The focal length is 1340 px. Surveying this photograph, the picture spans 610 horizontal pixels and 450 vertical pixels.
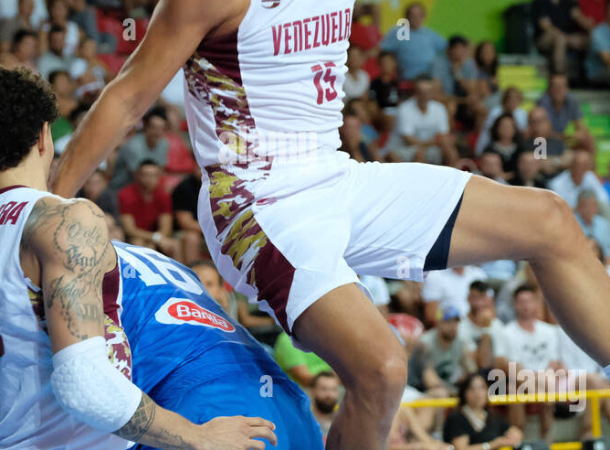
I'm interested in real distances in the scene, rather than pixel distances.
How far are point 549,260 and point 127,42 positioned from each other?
7.38 metres

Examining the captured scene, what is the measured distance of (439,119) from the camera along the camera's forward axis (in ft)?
34.0

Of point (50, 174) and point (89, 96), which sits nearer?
point (50, 174)

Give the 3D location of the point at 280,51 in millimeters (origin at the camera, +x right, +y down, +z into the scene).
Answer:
(-64, -460, 3556)

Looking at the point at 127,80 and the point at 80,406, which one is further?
the point at 127,80

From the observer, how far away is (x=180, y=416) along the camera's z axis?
2829mm

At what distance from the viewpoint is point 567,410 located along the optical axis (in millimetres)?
8999

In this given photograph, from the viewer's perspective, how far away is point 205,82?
358 centimetres

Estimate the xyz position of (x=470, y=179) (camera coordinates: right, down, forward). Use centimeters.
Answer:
(44, -12, 361)

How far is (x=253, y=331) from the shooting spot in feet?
27.4

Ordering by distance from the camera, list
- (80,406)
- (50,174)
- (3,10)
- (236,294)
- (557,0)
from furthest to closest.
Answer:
(557,0) > (3,10) > (236,294) > (50,174) > (80,406)

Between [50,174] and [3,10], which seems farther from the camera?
[3,10]

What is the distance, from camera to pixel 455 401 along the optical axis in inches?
314

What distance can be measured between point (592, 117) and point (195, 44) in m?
9.52

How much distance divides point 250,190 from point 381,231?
363mm

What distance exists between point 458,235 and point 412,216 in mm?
135

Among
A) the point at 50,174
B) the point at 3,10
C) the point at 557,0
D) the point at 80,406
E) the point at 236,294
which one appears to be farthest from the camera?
the point at 557,0

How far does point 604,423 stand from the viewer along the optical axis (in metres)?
9.31

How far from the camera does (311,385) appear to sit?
24.9 feet

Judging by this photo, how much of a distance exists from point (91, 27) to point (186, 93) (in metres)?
6.85

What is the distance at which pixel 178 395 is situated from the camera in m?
3.06

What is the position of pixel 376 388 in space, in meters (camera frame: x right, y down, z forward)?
(0.18, 0.40, 3.33)

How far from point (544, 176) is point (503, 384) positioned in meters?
2.35
